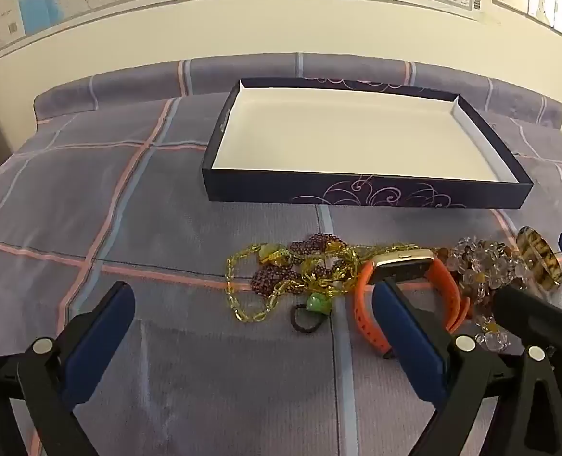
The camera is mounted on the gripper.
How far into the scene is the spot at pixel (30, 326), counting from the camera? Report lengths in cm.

~13.9 centimetres.

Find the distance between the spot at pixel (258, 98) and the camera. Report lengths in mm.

~334 millimetres.

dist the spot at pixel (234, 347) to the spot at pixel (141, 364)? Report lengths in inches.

~2.1 inches.

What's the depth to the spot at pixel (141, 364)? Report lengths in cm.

~13.8 centimetres.

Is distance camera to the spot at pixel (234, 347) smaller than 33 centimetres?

Yes.

